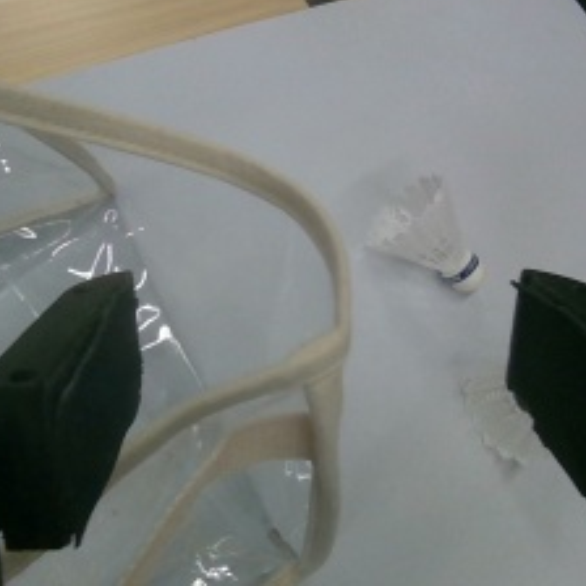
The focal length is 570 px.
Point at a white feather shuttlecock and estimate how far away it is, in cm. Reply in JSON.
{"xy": [503, 422], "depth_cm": 37.0}
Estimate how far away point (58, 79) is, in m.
0.366
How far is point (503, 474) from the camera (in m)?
0.357
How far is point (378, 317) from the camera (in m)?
0.372
